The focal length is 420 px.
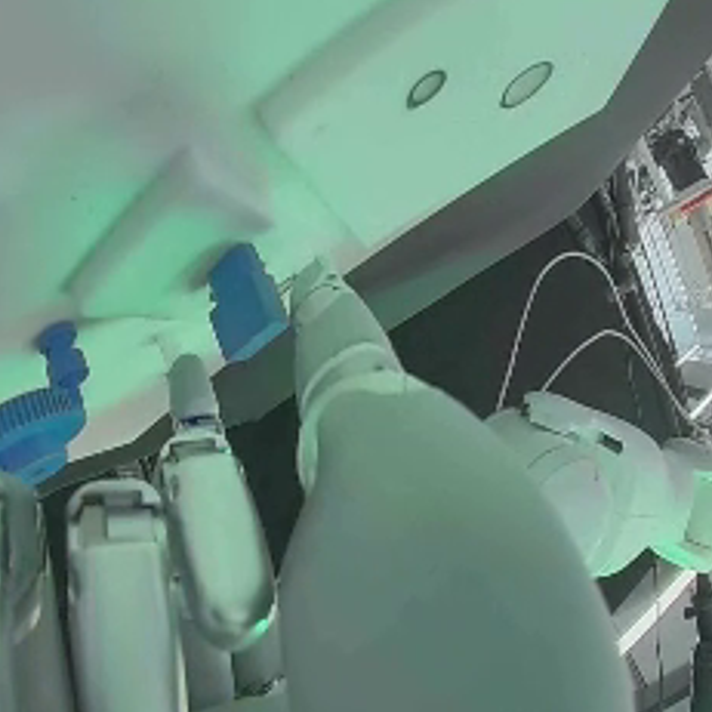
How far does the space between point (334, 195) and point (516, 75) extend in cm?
7.1

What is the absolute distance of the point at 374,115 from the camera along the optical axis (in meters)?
0.112

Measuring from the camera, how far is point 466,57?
107 mm

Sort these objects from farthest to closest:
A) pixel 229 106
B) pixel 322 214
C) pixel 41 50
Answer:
1. pixel 322 214
2. pixel 229 106
3. pixel 41 50

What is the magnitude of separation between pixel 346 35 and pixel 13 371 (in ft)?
0.439

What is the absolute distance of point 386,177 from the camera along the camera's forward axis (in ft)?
0.490

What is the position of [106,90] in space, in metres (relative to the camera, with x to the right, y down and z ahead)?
(-0.043, -0.041, 0.063)

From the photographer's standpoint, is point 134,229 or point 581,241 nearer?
point 134,229

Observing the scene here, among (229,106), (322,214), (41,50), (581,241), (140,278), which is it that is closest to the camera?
(41,50)

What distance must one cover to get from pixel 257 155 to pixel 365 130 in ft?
0.102

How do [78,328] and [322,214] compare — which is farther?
[322,214]

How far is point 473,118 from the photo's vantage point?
0.141 metres

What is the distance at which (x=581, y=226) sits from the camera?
0.651 metres

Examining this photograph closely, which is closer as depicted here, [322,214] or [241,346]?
[241,346]

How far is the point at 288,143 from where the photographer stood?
0.104 m

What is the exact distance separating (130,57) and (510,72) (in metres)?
0.114

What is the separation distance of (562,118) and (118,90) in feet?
0.647

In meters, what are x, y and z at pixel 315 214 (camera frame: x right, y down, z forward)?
(-0.015, -0.044, 0.159)

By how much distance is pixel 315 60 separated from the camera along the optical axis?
9.1 centimetres

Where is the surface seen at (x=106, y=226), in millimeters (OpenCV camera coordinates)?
(-62, -29, 94)

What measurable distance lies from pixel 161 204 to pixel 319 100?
44mm

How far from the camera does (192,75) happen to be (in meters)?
0.074

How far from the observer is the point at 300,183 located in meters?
0.135
